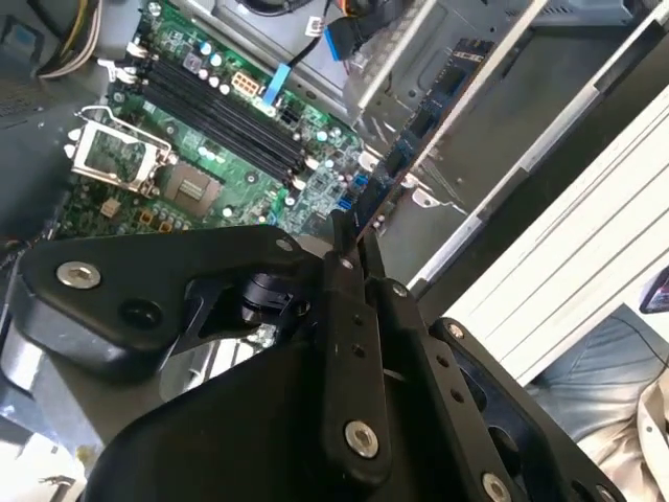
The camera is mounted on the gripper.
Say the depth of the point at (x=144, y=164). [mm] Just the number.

341

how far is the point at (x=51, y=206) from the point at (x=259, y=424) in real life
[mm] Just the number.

386

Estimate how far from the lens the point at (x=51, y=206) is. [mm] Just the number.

362

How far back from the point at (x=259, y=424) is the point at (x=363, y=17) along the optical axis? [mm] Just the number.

181

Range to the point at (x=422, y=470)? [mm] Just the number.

70

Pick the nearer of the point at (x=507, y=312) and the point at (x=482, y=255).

point at (x=482, y=255)

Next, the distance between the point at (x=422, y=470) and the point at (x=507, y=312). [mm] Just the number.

431

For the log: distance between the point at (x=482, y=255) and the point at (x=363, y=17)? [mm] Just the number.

158

